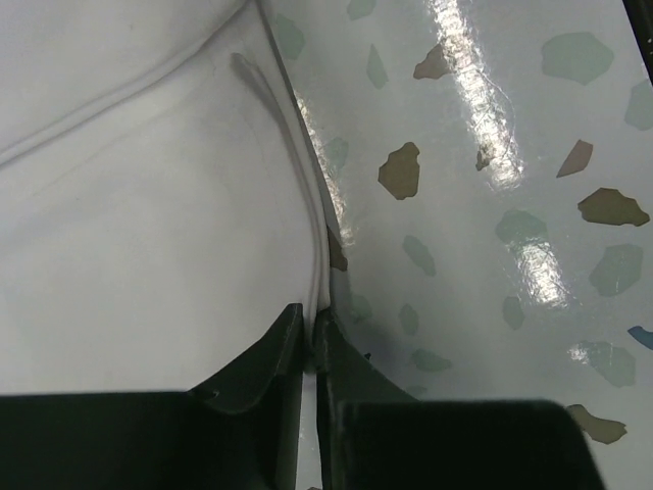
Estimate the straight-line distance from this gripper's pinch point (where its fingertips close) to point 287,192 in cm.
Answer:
4.7

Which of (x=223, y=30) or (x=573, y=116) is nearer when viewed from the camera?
(x=573, y=116)

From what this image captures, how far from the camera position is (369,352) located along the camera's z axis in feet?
0.494

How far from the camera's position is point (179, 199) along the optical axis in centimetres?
16.1

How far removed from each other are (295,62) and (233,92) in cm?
2.7

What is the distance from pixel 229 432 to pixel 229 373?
1.73 inches

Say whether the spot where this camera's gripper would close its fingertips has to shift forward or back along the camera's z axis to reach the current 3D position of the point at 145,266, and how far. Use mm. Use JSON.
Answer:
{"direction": "forward", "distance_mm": 20}

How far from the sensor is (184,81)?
6.13 inches

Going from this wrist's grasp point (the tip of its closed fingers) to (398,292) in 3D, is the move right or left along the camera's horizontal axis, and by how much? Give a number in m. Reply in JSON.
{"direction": "right", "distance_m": 0.032}

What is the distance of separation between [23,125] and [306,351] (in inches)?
6.63

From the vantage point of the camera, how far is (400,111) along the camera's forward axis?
0.139 m

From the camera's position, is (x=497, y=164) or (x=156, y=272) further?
(x=156, y=272)

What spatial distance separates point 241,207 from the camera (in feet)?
0.511

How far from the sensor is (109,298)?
0.569ft

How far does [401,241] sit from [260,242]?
0.178 ft

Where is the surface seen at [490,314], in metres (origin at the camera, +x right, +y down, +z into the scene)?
(0.055, 0.023, 0.139)

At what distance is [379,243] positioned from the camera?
0.146 meters

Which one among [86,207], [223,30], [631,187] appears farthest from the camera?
[86,207]

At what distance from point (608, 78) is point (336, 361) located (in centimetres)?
12.2

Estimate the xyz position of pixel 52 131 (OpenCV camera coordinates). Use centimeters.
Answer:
(-12.2, -5.1, 17.1)

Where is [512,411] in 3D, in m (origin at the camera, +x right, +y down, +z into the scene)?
(0.015, 0.014, 0.033)

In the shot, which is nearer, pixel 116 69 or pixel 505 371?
pixel 505 371

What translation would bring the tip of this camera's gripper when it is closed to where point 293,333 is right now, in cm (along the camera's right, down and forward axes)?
(-0.3, 0.0, -3.5)

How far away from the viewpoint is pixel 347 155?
14.5 centimetres

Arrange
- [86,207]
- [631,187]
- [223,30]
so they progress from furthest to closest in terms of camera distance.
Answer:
[86,207] → [223,30] → [631,187]

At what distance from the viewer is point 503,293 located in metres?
0.138
